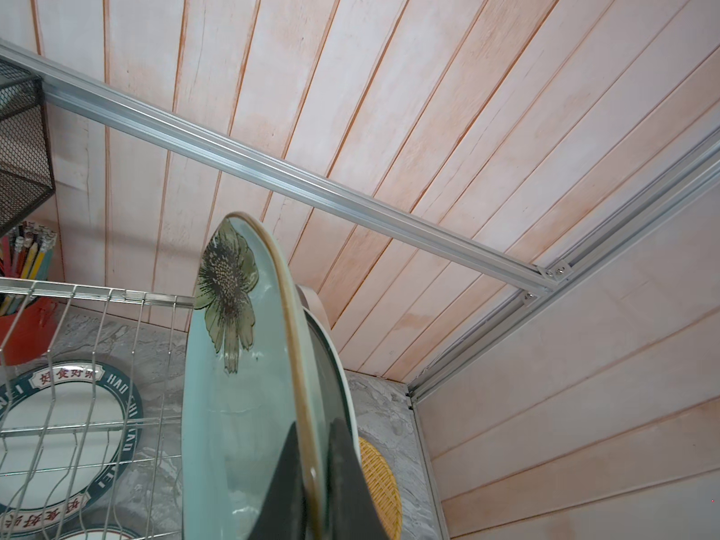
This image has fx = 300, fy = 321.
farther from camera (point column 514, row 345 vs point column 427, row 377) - point column 427, row 377
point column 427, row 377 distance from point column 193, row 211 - 24.3 inches
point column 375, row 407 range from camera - 26.5 inches
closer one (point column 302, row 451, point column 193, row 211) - point column 302, row 451
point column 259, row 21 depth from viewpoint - 12.0 inches
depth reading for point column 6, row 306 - 12.4 inches
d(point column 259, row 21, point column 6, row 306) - 17.4 inches
